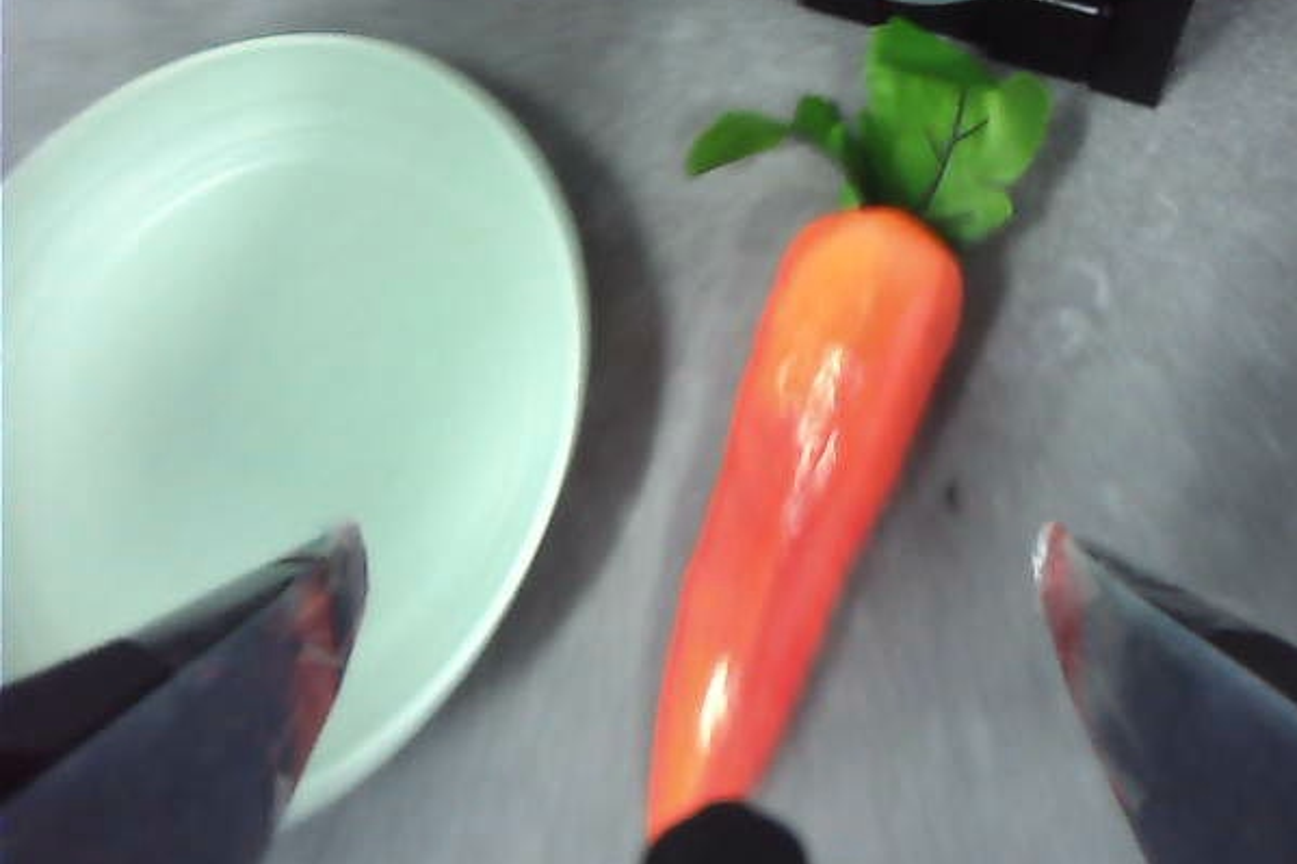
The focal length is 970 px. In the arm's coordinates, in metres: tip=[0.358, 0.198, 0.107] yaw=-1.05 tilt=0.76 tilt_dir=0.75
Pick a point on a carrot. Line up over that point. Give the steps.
Carrot: pixel (813, 496)
Going straight down, the gripper lands at: (778, 611)
Gap right in the picture ~ 0.008 m
Gap up in the picture ~ 0.022 m
Picture right, in the arm's axes = (cos(yaw), sin(yaw)) = (cos(-1.05), sin(-1.05)) = (0.498, -0.867)
Picture up, in the arm's axes = (-sin(yaw), cos(yaw)) = (0.867, 0.498)
Move = gap right * picture right + gap up * picture up = 0.008 * (0.498, -0.867) + 0.022 * (0.867, 0.498) = (0.023, 0.004) m
Target = tip + move = (0.358, 0.198) + (0.023, 0.004) = (0.381, 0.202) m
Distance to move = sqrt(0.023**2 + 0.004**2) = 0.023 m
Already lined up (within 0.02 m)? 0.023 >= 0.02, so no
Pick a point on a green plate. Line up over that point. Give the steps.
Green plate: pixel (260, 388)
Going straight down, the gripper lands at: (778, 611)
Gap right in the picture ~ -0.143 m
Gap up in the picture ~ 0.064 m
Picture right, in the arm's axes = (cos(yaw), sin(yaw)) = (cos(-1.05), sin(-1.05)) = (0.498, -0.867)
Picture up, in the arm's axes = (-sin(yaw), cos(yaw)) = (0.867, 0.498)
Move = gap right * picture right + gap up * picture up = -0.143 * (0.498, -0.867) + 0.064 * (0.867, 0.498) = (-0.016, 0.156) m
Target = tip + move = (0.358, 0.198) + (-0.016, 0.156) = (0.342, 0.354) m
Distance to move = sqrt((-0.016)**2 + 0.156**2) = 0.157 m
Already lined up (within 0.02 m)? 0.157 >= 0.02, so no
